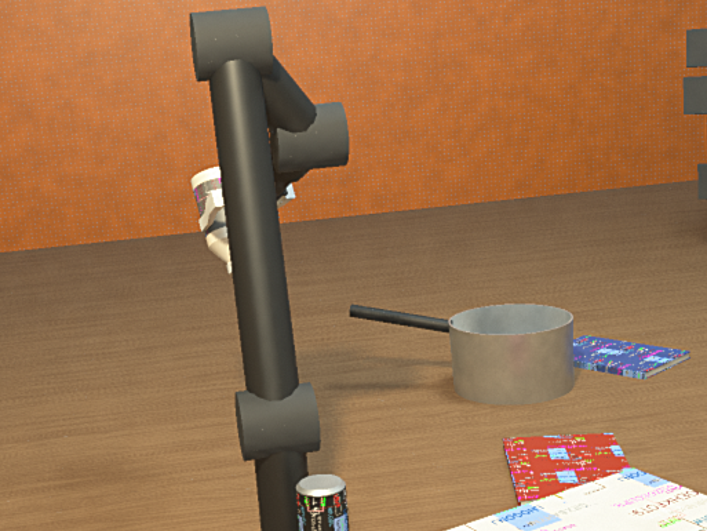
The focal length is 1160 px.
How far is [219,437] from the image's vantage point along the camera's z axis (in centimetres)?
178.4

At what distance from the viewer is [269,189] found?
128.7cm

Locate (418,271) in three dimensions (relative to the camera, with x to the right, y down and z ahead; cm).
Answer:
(16.0, 1.4, 288.9)

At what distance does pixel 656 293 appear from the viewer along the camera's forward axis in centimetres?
248.9

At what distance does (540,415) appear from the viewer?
178.5 cm

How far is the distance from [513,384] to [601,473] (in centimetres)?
33.9

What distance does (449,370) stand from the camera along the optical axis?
204.9 centimetres

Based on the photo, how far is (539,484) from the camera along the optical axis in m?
1.491

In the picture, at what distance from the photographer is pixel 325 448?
1.705 metres

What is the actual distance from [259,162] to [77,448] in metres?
0.715

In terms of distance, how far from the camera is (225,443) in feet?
5.766

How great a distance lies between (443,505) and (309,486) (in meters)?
0.313

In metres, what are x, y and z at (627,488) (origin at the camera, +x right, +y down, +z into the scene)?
(0.313, 0.256, 1.347)

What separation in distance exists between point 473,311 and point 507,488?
1.716 ft

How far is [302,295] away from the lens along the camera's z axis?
106.86 inches

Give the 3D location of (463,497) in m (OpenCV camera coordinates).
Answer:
(0.142, 0.298, 1.500)

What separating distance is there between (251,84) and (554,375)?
31.54 inches
